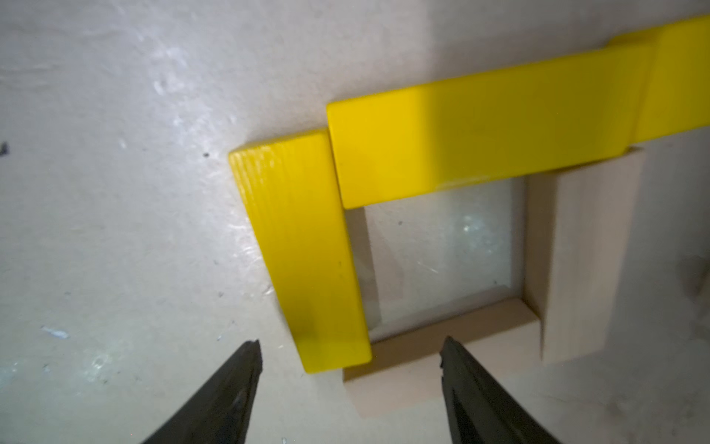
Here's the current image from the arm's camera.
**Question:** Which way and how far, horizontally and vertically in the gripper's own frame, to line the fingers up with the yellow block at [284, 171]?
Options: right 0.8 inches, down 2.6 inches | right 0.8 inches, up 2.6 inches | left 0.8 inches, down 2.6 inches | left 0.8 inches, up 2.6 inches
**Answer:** left 0.8 inches, up 2.6 inches

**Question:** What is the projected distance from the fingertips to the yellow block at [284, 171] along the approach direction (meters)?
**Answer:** 0.011 meters

